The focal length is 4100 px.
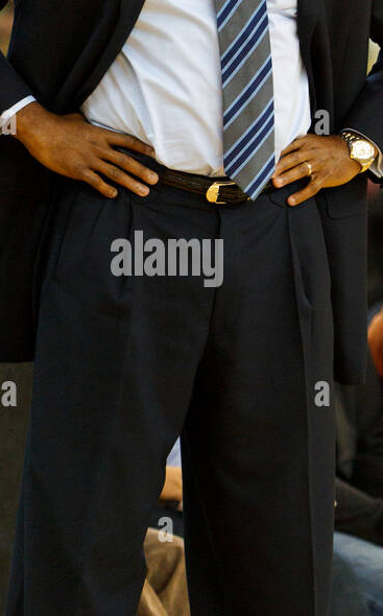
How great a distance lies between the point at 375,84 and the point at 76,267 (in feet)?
2.28

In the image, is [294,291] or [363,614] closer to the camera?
[294,291]

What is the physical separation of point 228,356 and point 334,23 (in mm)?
602

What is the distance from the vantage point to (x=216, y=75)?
592cm

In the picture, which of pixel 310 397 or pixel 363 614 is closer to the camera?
pixel 310 397

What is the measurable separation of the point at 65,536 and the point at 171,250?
434 millimetres

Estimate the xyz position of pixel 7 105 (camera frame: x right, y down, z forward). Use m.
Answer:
(-0.26, -0.29, 5.89)

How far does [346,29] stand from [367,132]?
16 cm

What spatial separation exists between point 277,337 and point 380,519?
234 cm

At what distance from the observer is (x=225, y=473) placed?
5.99 metres

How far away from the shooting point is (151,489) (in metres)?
5.91

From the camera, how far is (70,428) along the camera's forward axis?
5882mm

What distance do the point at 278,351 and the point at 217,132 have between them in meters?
0.33

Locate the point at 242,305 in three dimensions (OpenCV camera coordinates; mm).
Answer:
(73, -4, 5872)

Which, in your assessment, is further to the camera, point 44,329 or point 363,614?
point 363,614

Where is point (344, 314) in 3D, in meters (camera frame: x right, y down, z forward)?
(0.23, 0.01, 6.18)

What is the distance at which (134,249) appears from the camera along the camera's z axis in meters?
5.84

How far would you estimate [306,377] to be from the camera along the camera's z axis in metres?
5.94

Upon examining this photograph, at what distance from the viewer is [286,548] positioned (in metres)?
5.98

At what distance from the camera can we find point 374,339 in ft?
28.6

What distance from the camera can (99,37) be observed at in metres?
5.93
